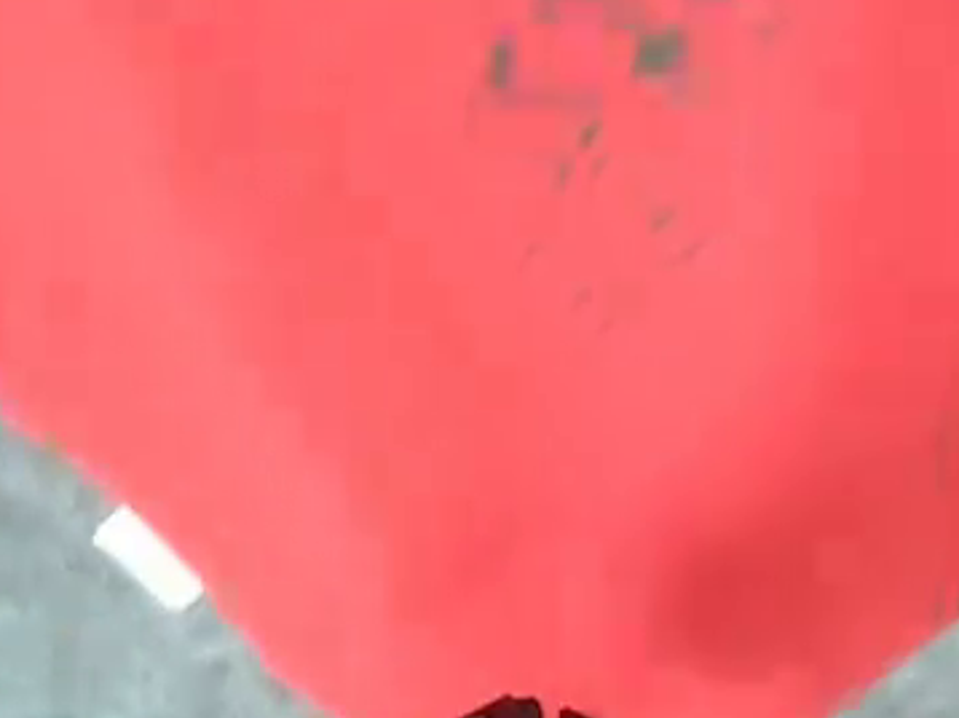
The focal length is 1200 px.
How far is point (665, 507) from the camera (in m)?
0.17
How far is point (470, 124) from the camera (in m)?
0.14
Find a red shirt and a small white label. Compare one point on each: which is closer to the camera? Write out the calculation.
Red shirt: pixel (630, 298), depth ≈ 15.3 cm
Small white label: pixel (151, 558), depth ≈ 18.5 cm
Depths: 15.3 < 18.5
Closer to the camera: red shirt
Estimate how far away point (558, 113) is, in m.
0.14
